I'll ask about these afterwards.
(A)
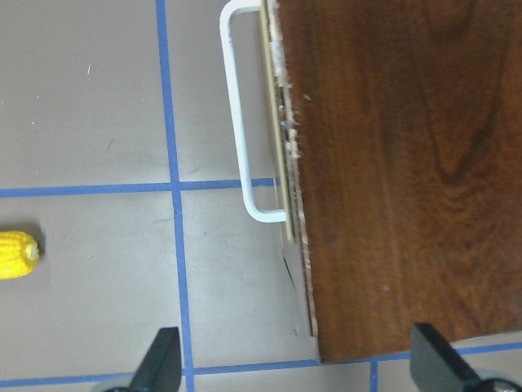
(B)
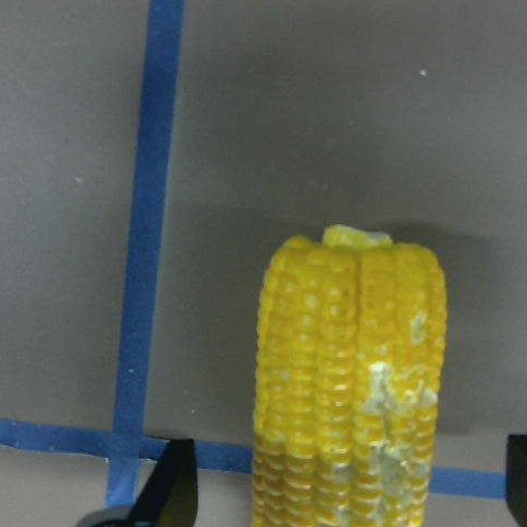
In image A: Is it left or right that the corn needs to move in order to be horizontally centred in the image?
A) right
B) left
A
